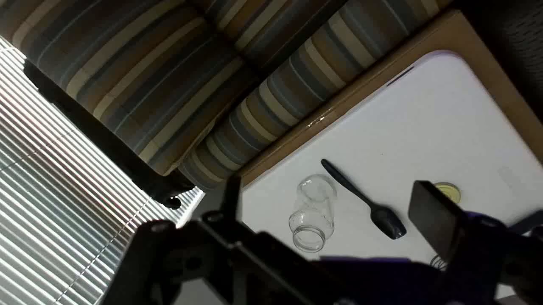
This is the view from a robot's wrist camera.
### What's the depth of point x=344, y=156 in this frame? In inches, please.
26.6 in

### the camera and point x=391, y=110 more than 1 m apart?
no

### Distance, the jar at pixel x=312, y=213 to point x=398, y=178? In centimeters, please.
21.9 cm

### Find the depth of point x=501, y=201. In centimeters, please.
64.0 cm

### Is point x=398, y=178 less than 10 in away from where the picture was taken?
no

